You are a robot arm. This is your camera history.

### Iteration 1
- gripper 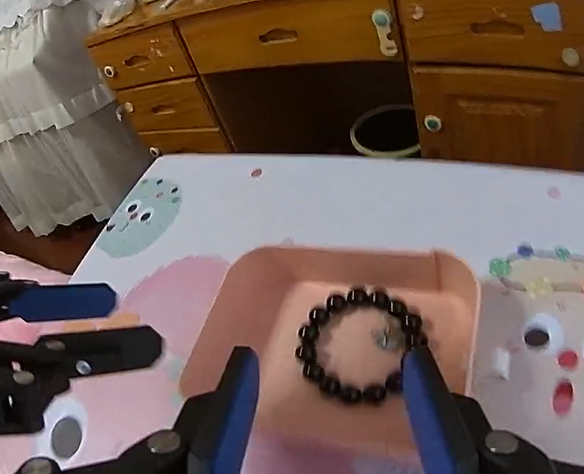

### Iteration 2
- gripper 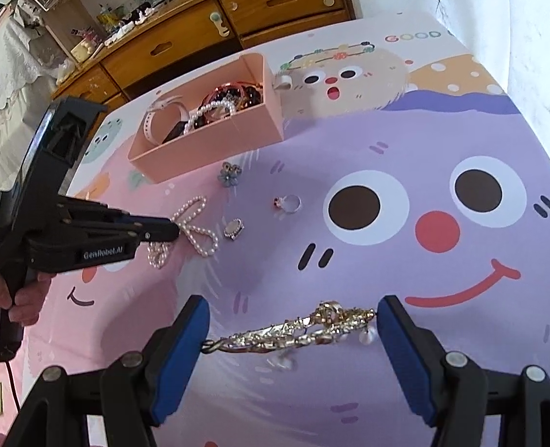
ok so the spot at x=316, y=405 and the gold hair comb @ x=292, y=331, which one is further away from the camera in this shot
The spot at x=316, y=405.
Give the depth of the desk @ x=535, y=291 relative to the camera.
0.138 metres.
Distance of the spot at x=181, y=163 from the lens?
0.310 metres.
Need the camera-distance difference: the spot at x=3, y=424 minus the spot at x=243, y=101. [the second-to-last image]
-1.005 metres.
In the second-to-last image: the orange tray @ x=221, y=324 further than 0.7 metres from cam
No.
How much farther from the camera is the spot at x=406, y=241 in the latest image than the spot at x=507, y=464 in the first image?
0.125 metres.
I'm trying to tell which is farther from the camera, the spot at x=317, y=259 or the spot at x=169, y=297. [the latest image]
The spot at x=169, y=297.
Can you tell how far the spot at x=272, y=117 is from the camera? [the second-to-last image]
1.240 metres.
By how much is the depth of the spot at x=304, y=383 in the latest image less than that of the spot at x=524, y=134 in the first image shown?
0.566 metres.
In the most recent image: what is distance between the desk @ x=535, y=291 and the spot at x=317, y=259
0.162 metres.
